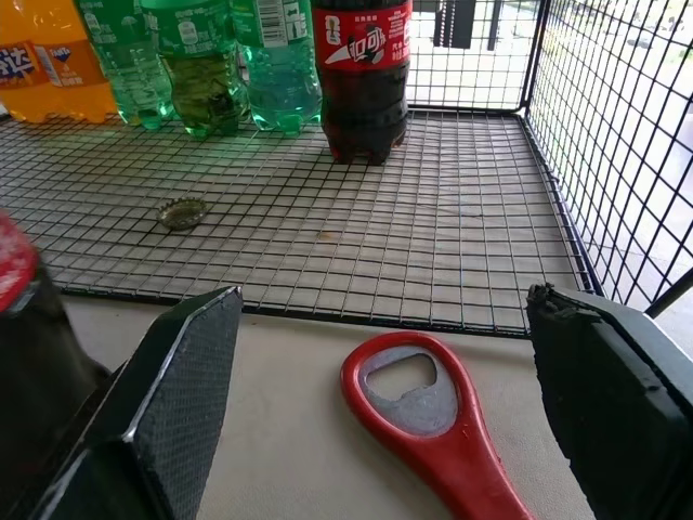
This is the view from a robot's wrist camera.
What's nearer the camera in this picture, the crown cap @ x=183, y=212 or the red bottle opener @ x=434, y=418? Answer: the red bottle opener
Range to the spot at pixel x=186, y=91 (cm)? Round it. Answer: approx. 32 centimeters
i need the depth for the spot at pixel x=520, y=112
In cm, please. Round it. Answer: approx. 35 centimeters
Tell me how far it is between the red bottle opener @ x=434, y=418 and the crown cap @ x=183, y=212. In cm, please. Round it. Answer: approx. 19 centimeters
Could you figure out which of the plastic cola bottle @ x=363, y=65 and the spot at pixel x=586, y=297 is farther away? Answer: the plastic cola bottle @ x=363, y=65
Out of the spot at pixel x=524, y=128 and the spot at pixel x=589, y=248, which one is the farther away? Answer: the spot at pixel x=524, y=128
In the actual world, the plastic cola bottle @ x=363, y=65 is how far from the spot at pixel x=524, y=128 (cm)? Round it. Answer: approx. 15 centimeters
